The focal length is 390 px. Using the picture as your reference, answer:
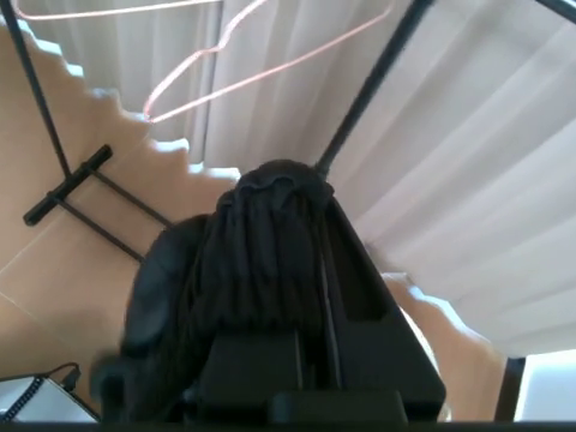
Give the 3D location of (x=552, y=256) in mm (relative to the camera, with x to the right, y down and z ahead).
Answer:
(718, 110, 1094)

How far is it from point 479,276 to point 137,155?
1326 mm

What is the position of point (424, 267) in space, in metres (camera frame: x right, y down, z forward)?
(0.489, 0.184, 1.436)

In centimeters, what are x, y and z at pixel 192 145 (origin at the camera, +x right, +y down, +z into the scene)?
(-35.8, -26.2, 144.4)

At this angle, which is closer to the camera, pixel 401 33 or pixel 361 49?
pixel 401 33

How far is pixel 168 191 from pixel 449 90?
3.394ft

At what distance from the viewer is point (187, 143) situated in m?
1.585

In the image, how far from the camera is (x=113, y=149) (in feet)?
4.939

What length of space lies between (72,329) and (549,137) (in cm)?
139.1

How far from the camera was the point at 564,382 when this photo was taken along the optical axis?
129.4 centimetres

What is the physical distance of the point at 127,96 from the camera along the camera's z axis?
59.11 inches

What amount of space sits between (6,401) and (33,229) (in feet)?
2.030

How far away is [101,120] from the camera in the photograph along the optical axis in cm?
154.9

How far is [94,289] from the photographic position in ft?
4.141

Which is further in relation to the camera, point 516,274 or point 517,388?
point 517,388

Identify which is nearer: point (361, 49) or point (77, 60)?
point (361, 49)

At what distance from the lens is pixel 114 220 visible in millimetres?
1383

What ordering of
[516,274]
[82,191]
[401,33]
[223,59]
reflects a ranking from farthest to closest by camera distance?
[82,191] > [516,274] > [223,59] > [401,33]

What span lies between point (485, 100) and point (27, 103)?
1608 mm

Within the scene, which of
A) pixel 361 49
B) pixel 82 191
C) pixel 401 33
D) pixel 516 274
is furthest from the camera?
pixel 82 191

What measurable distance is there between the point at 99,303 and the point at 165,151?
64.7cm

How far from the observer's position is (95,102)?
1.581 m

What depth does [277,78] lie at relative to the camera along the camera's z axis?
1059 mm
